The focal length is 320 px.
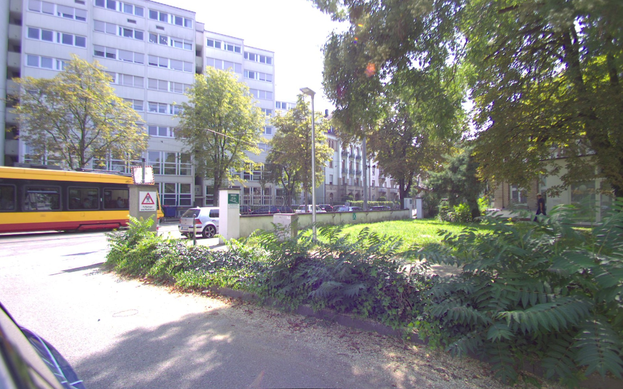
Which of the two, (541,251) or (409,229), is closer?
(541,251)

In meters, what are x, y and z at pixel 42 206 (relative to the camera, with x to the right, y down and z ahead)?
(-13.35, 0.62, 16.39)

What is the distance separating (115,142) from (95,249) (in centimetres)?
2242

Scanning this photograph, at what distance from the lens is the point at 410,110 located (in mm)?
4860

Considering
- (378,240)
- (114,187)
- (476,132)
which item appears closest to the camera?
(378,240)

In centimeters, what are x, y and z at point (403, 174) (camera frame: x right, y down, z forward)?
(903, -169, 3012)

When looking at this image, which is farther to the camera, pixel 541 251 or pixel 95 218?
pixel 95 218

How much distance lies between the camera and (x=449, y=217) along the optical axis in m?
21.3

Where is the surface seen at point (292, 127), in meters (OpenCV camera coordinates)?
(-0.94, -4.18, 21.26)

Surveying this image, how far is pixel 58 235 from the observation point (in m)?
16.2

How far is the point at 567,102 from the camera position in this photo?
9.86m

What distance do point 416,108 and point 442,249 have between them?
14.3 feet

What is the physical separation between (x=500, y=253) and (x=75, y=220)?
64.5 ft

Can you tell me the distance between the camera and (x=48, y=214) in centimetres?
1651

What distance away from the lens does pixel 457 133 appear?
9.22m

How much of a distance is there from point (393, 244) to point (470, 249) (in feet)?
6.42

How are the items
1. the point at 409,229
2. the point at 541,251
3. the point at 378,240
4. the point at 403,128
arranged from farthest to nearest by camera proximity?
1. the point at 403,128
2. the point at 409,229
3. the point at 378,240
4. the point at 541,251

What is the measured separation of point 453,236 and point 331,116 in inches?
259

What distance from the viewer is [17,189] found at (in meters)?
16.9

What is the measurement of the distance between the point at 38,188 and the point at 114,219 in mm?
4240

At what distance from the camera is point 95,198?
60.2 ft

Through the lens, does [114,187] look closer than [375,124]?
No

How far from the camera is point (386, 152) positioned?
3084cm
